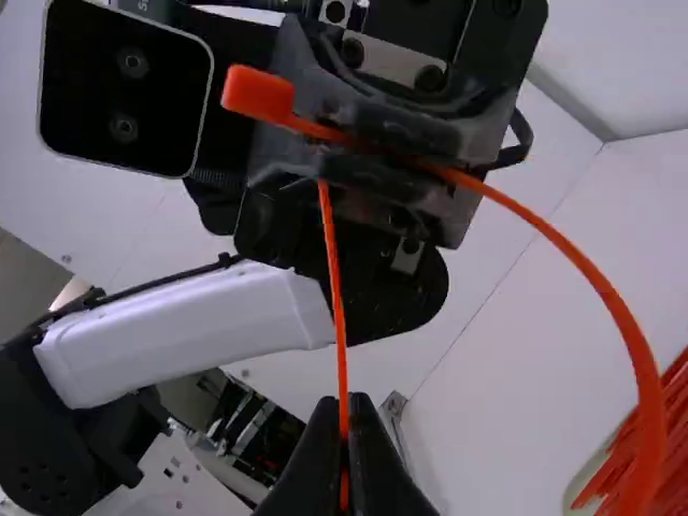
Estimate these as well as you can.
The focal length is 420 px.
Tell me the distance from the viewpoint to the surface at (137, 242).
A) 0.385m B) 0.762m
B)
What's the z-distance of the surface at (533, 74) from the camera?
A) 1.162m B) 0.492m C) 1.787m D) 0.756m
D)
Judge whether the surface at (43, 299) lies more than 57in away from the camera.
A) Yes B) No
A)
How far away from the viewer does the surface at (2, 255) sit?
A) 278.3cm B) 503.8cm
A)
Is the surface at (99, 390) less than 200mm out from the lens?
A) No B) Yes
A)
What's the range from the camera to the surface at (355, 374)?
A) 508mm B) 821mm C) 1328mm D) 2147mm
B)
